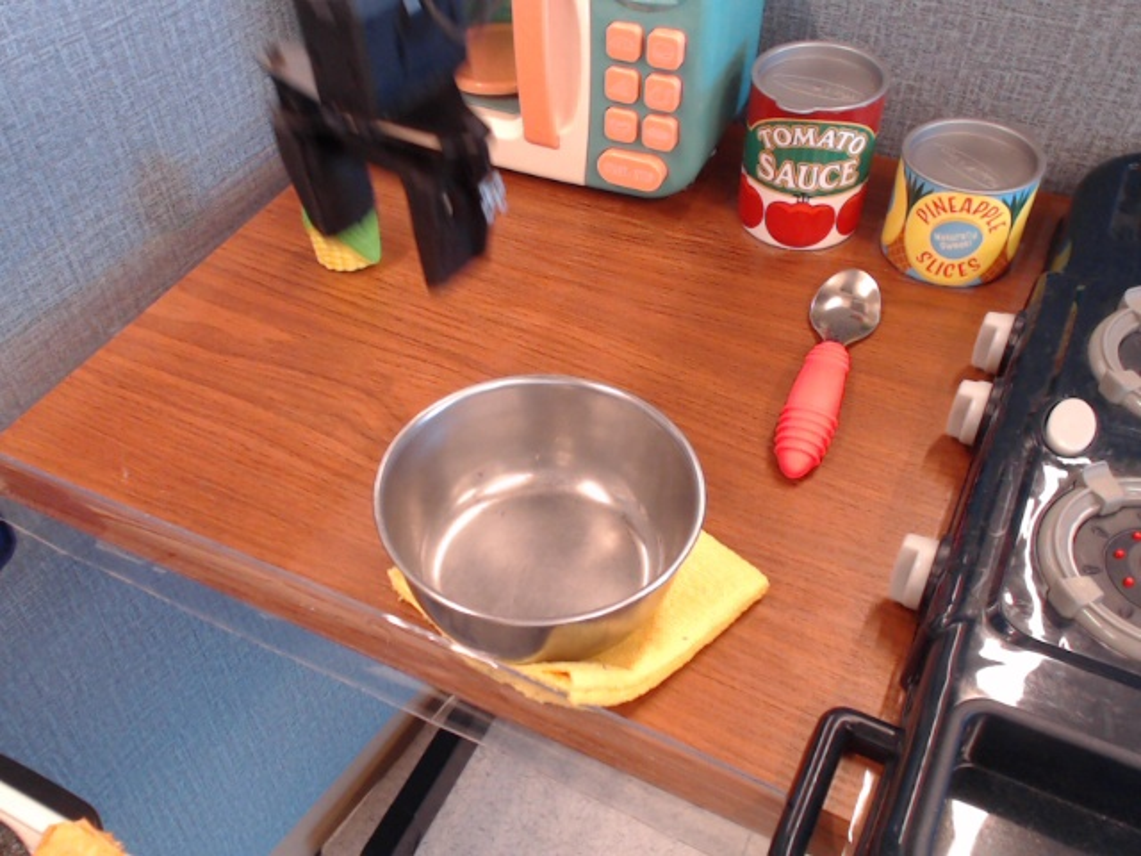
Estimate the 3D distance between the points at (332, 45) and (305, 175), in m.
0.063
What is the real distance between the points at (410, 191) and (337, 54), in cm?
4.7
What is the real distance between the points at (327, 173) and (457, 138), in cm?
8.0
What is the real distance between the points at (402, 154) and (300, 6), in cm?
5.6
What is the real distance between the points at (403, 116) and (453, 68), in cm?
3.2
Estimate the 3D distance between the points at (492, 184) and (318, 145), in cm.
7.7
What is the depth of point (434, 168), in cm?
35.2
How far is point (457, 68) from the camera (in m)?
0.367
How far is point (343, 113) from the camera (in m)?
0.352
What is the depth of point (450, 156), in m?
0.351
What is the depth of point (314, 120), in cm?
38.4
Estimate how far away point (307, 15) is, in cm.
33.6
